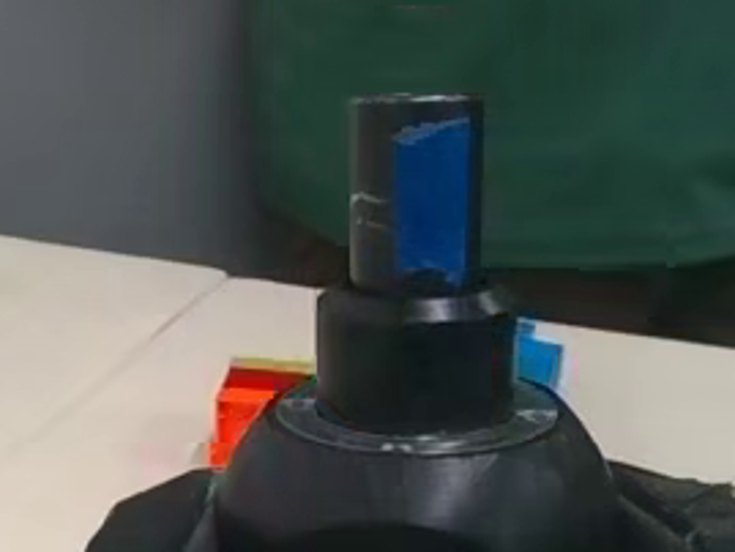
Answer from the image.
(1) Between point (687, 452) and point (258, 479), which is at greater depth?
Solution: Point (687, 452)
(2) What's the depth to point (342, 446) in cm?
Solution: 7.9 cm
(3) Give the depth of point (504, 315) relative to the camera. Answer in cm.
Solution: 8.4 cm
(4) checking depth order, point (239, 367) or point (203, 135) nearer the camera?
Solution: Point (239, 367)
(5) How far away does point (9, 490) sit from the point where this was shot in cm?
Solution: 37.3 cm
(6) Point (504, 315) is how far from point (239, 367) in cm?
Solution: 32.9 cm
